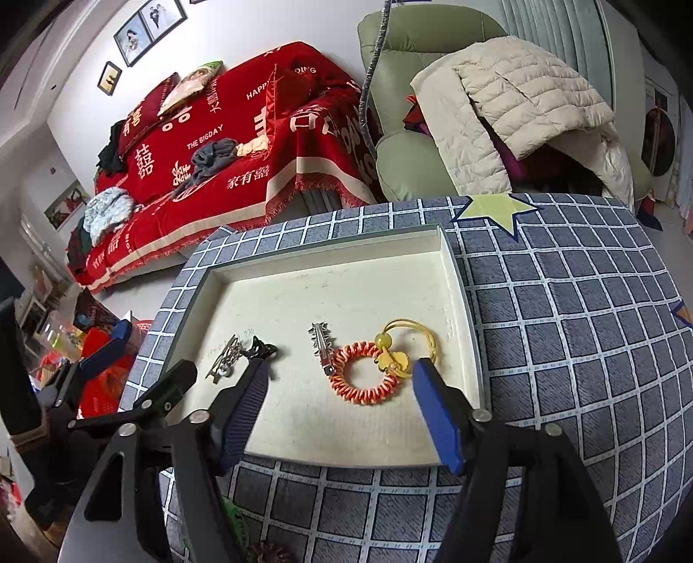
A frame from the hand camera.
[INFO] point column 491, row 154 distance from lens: 40.4 cm
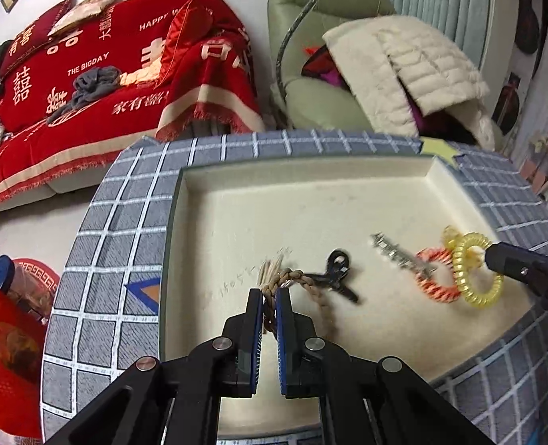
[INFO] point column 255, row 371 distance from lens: 6.4 cm
